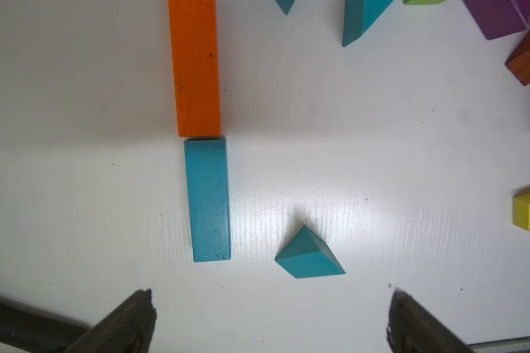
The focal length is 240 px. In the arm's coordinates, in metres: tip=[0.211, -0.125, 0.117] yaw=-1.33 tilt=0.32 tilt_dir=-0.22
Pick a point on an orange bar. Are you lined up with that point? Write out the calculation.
Orange bar: pixel (195, 60)
Where the gripper would land: (251, 207)
Error right in the picture ≈ -0.036 m
Error up in the picture ≈ 0.104 m
Picture right, in the arm's axes = (cos(yaw), sin(yaw)) = (cos(-1.33), sin(-1.33)) = (0.238, -0.971)
Picture up, in the arm's axes = (-sin(yaw), cos(yaw)) = (0.971, 0.238)
Move = error right × picture right + error up × picture up = -0.036 × (0.238, -0.971) + 0.104 × (0.971, 0.238) = (0.092, 0.060) m
Target = tip + move = (0.211, -0.125) + (0.092, 0.060) = (0.303, -0.065) m
Distance to move = √(0.092² + 0.060²) = 0.110 m
Lined up (within 0.02 m)? 0.110 ≥ 0.02, so no
